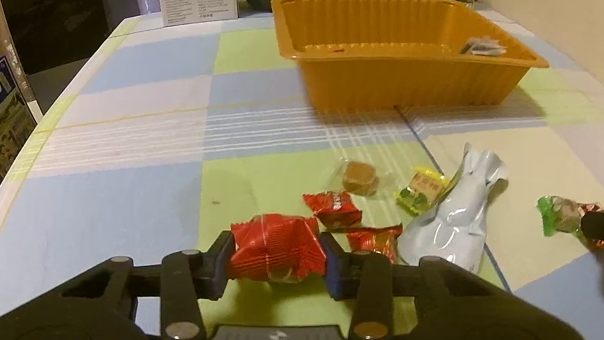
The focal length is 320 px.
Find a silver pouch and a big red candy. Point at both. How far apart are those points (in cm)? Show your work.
Silver pouch: at (455, 215), depth ≈ 16.6 cm
Big red candy: at (276, 251), depth ≈ 13.5 cm
Gap in the image plane ≈ 10.5 cm
Depth gap = 16.6 - 13.5 = 3.1 cm
Distance = √(gap in the image plane² + depth gap²) = √(10.5² + 3.1²) = 10.9 cm
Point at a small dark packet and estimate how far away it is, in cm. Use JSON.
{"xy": [482, 46], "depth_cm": 23.0}
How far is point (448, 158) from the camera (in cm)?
23.1
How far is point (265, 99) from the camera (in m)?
0.30
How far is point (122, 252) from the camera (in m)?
0.18
